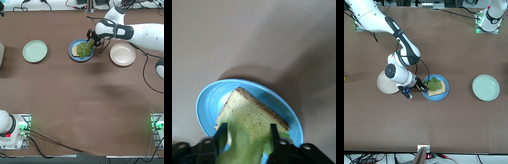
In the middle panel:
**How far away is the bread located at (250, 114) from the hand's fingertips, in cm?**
5.0

